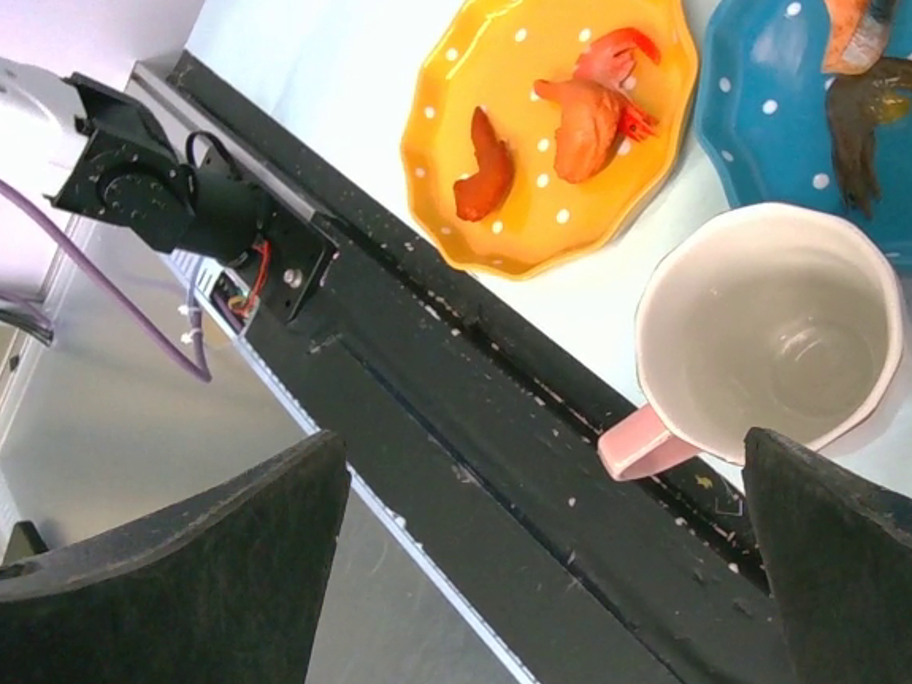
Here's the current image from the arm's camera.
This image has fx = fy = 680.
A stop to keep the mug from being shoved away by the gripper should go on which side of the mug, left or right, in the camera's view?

right

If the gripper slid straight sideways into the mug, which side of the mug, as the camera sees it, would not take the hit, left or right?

right

